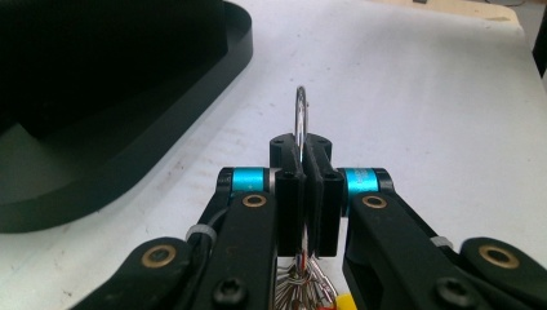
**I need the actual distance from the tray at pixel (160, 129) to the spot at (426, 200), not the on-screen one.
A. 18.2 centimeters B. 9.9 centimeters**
A. 18.2 centimeters

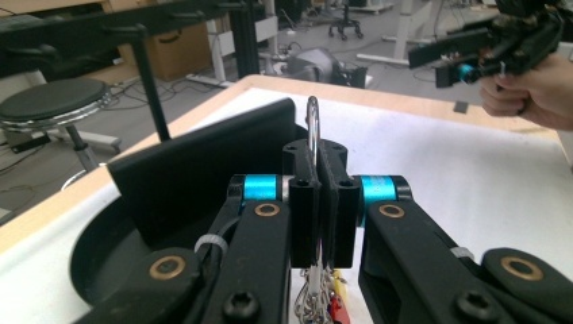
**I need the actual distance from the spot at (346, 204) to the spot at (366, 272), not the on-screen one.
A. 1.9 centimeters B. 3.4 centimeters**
A. 1.9 centimeters

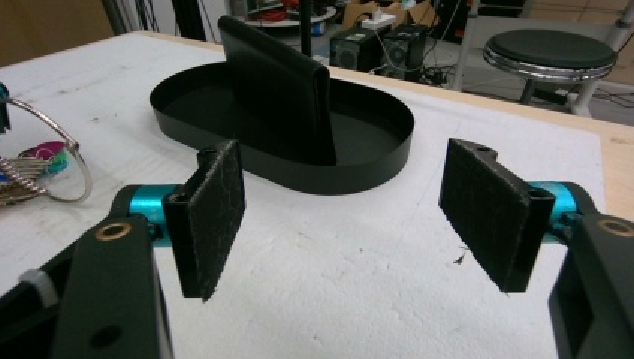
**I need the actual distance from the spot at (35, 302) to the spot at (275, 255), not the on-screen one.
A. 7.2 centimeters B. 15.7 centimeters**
B. 15.7 centimeters

